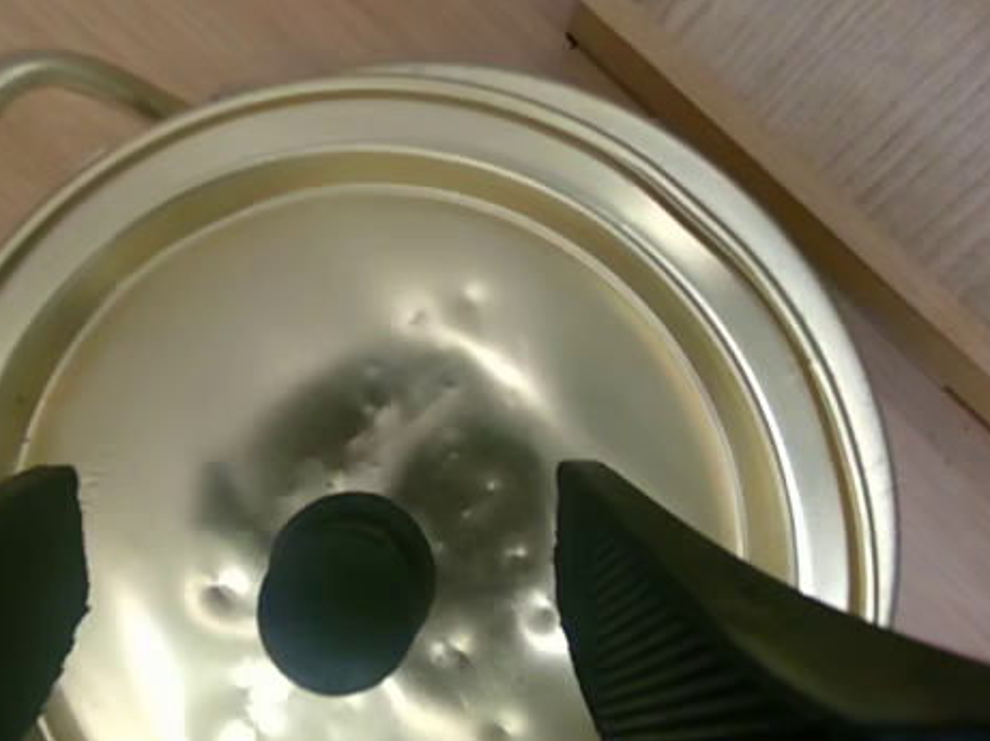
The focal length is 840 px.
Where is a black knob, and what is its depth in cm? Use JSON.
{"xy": [342, 591], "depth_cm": 11.9}
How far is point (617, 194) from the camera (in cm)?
14.8
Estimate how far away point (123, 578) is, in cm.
15.1
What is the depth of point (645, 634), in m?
0.085
